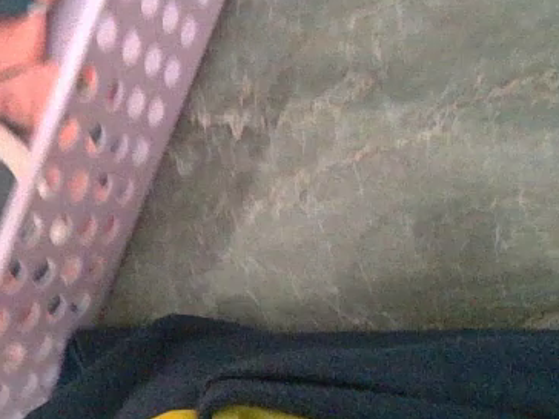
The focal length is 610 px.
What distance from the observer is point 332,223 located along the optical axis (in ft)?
0.687

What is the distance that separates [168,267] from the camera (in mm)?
224

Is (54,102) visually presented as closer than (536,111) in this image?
Yes

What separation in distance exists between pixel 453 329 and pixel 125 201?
11.6 cm

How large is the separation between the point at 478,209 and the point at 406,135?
0.106 feet

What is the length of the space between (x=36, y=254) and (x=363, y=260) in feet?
0.345

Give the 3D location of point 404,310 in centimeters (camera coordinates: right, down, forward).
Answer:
(4.0, 3.3, 20.2)

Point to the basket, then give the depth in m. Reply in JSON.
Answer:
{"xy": [128, 94], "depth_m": 0.179}

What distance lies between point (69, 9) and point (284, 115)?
0.337ft

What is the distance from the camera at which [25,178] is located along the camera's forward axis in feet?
0.487

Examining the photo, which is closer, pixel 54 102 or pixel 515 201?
pixel 54 102

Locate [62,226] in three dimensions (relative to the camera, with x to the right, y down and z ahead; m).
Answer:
(-0.065, 0.005, 0.176)

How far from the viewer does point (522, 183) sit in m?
0.195

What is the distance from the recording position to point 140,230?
229 mm

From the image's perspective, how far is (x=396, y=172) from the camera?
8.05 inches

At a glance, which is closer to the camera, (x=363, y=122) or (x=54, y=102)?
(x=54, y=102)

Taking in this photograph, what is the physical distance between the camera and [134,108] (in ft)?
0.610

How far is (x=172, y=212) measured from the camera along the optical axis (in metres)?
0.225
